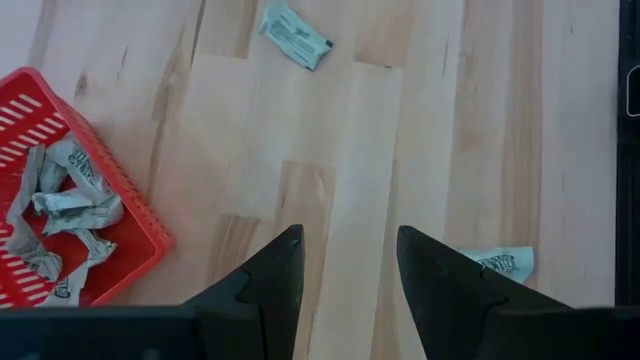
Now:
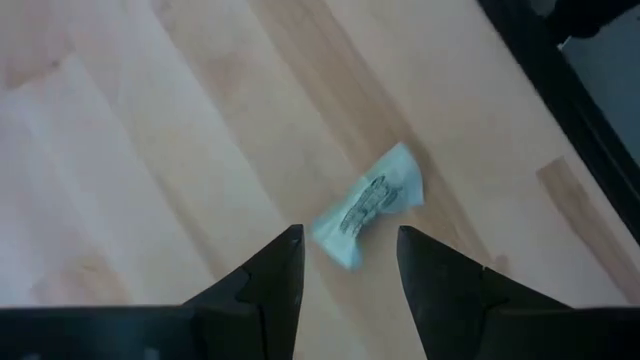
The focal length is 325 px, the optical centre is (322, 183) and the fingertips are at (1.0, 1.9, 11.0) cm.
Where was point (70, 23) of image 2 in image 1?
[412, 47]
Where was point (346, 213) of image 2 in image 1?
[479, 259]
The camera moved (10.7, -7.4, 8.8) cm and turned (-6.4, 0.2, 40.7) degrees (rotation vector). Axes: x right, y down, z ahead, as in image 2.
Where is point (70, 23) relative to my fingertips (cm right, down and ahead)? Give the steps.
In image 1: (412, 47)
Lens distortion: small
Without the rotation = (412, 47) rotated by (6.4, -0.2, -40.7) degrees = (286, -23)
Parallax in x = 286 − 70 = 216 px
Pixels from centre = 286 − 322 = -36 px
Depth = (focal length × move right − pixels from centre × move ahead) / parallax = (325 × 10.7 − (-36) × 8.8) / 216 = (3477.5 − (-316.8)) / 216 = 3794.3 / 216 = 17.6 cm
Right of the camera ≈ -13.9 cm
Down from the camera ≈ -8.8 cm
Offset = (right, down, depth) − fingertips = (-13.9, -8.8, 17.6) − (1.0, 1.9, 11.0) = (-14.9, -10.7, 6.6) cm
Between the fingers? no
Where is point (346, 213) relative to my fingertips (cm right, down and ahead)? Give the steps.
In image 1: (479, 259)
Lens distortion: small
Without the rotation = (479, 259) rotated by (6.4, -0.2, -40.7) degrees = (477, 105)
Parallax in x = 477 − 346 = 131 px
Pixels from centre = 477 − 322 = 155 px
Depth = (focal length × move right − pixels from centre × move ahead) / parallax = (325 × 10.7 − 155 × 8.8) / 131 = (3477.5 − 1364) / 131 = 2113.5 / 131 = 16.1 cm
Right of the camera = (x − centre x) × depth / focal length = (346 − 322) × 16.1 / 325 = 1.2 cm
Down from the camera = (y − centre y) × depth / focal length = (213 − 183) × 16.1 / 325 = 1.5 cm
Offset = (right, down, depth) − fingertips = (1.2, 1.5, 16.1) − (1.0, 1.9, 11.0) = (0.2, -0.4, 5.1) cm
Between the fingers? no
